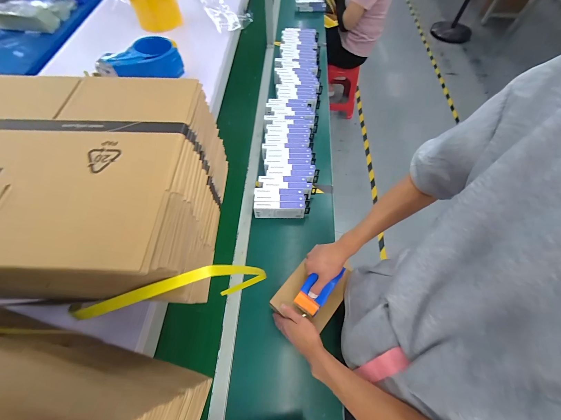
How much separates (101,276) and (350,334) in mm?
476

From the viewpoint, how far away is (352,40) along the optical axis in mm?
1595

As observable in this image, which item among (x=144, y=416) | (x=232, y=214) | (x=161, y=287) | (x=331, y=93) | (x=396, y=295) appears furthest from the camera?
(x=331, y=93)

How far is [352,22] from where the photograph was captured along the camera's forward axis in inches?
61.19

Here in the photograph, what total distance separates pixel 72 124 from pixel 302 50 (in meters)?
1.308

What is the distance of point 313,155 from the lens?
37.11 inches

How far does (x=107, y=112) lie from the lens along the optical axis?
27.1 centimetres

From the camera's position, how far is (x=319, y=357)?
0.471 metres

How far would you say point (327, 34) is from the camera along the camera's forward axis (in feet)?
5.930

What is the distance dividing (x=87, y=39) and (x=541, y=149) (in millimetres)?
1041

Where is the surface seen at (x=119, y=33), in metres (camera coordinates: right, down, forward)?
(-0.485, -0.533, 0.721)

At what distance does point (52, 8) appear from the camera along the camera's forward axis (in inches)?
57.38

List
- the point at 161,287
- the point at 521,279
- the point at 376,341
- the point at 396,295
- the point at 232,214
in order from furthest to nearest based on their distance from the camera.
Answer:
the point at 232,214 > the point at 376,341 > the point at 396,295 > the point at 521,279 > the point at 161,287

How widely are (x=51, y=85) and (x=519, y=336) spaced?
555 millimetres

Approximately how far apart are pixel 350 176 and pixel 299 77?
0.982 metres

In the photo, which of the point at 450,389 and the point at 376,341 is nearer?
the point at 450,389

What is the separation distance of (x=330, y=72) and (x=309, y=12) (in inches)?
17.19

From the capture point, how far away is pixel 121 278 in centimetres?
21.1

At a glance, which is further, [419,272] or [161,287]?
[419,272]

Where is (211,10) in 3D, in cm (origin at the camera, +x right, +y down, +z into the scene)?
(-17.8, -51.6, 61.8)

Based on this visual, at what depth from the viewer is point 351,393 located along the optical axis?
401mm

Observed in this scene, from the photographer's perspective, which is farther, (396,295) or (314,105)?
(314,105)

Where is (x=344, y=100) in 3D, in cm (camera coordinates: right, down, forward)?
(60.9, -105.2, 228.3)
